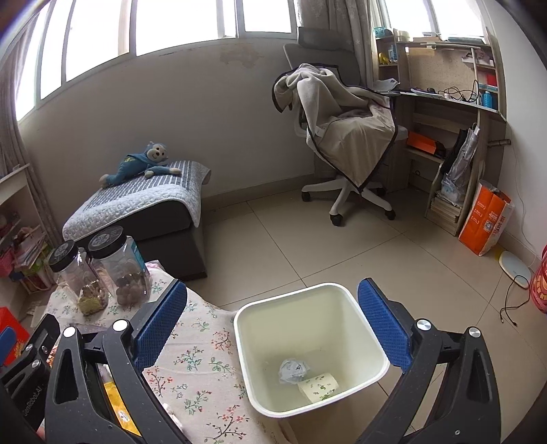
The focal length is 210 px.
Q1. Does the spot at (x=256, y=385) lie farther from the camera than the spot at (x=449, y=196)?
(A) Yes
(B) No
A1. (B)

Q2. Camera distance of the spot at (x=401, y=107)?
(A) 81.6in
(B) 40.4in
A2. (B)

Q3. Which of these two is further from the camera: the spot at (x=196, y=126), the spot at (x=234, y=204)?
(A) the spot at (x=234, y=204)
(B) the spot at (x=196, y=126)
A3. (A)

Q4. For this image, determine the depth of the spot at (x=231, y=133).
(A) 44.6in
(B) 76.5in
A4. (A)

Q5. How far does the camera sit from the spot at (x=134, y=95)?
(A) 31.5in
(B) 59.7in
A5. (A)

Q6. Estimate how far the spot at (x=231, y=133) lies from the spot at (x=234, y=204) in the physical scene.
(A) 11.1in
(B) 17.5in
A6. (B)

